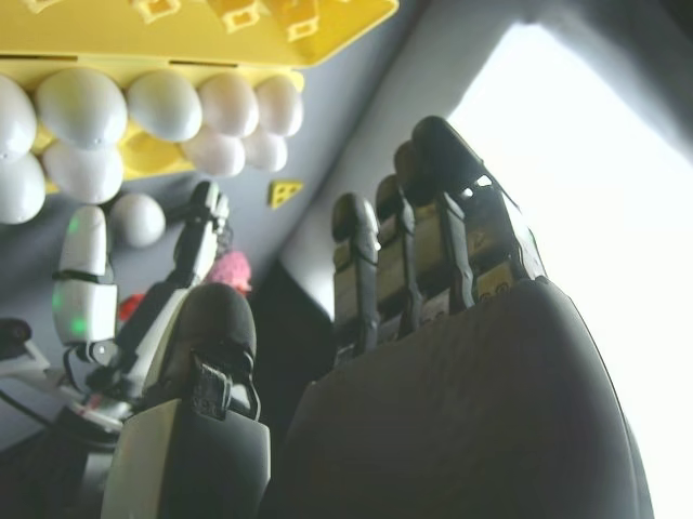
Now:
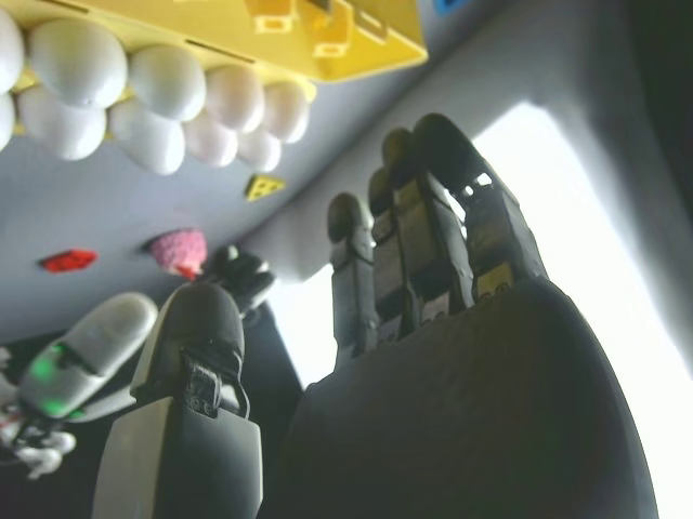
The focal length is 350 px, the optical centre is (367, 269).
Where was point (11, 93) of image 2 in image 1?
[33, 154]
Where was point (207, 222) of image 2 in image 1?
[242, 239]
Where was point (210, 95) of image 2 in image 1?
[206, 109]
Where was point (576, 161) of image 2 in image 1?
[590, 69]
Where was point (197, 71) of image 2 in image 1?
[188, 89]
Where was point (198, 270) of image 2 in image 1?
[247, 287]
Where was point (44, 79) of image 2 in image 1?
[59, 133]
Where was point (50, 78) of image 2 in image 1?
[62, 130]
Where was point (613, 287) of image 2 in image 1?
[665, 191]
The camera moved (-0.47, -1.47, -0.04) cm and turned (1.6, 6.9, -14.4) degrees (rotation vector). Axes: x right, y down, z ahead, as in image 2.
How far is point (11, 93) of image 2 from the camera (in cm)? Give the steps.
Match in image 1: (33, 154)
Lens distortion: too large to triangulate
Depth ~ 16.3 cm
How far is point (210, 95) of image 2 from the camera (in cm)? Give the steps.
Match in image 1: (206, 109)
Lens distortion: small
Without the rotation = (206, 109) rotated by (-1.6, -6.9, 14.4) degrees = (202, 70)
Parallax in y = 70 - 95 = -25 px
Pixels from centre = 70 - 269 = -199 px
Depth = (focal length * move down - pixels from centre * move ahead) / parallax = (350 * (-1.47) - (-199) * (-0.04)) / (-25) = (-514.5 - 7.96) / (-25) = -522.46 / (-25) = 20.9 cm
